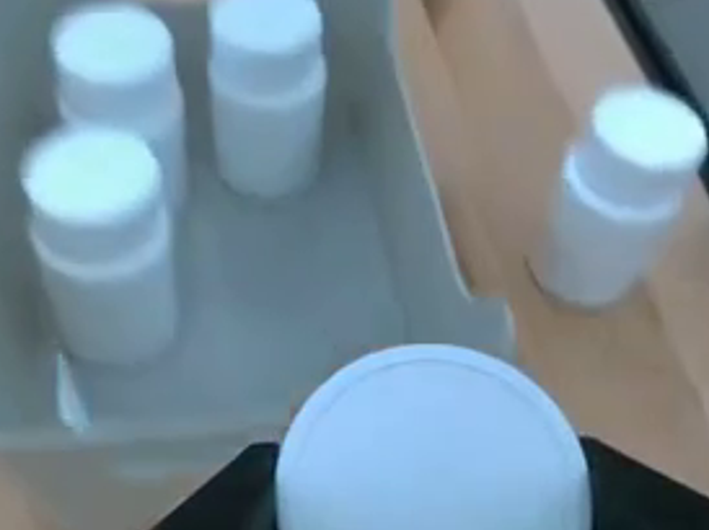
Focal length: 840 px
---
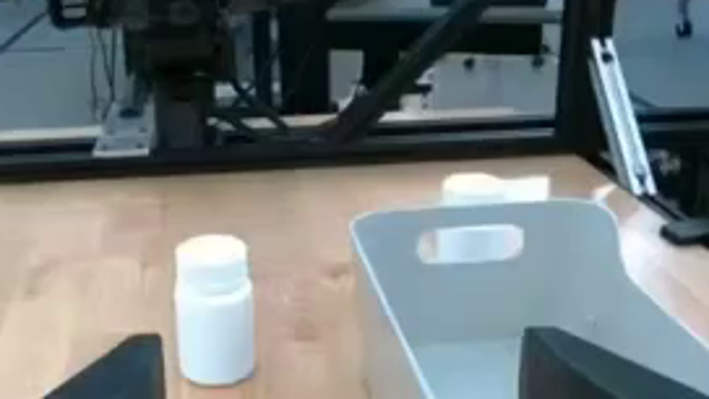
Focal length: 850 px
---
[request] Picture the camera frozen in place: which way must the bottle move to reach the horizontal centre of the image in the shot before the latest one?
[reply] left
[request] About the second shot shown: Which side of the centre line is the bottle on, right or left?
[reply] left
